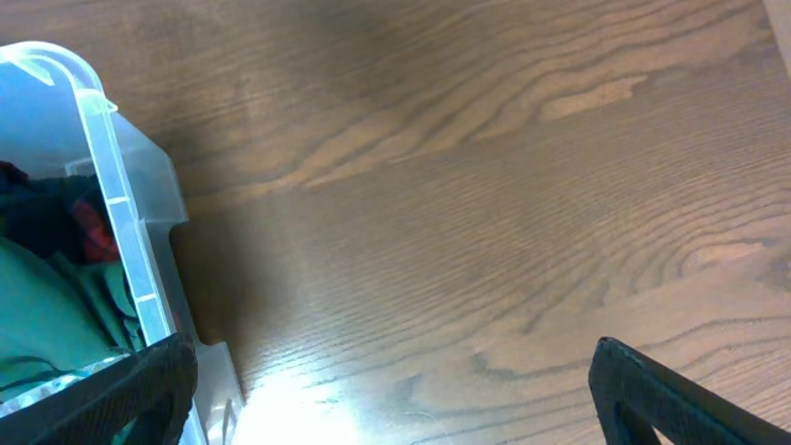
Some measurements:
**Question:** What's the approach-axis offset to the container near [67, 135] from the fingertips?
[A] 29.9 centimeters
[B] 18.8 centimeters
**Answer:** B

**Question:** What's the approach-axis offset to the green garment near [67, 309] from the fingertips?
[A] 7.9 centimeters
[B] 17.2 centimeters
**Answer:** A

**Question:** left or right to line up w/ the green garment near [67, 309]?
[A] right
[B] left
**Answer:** B

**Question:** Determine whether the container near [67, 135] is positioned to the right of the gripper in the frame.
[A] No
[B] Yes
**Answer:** A

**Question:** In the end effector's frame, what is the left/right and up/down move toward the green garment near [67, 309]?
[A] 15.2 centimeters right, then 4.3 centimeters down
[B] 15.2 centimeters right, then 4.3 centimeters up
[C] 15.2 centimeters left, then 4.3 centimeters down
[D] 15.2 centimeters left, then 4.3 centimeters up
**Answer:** C

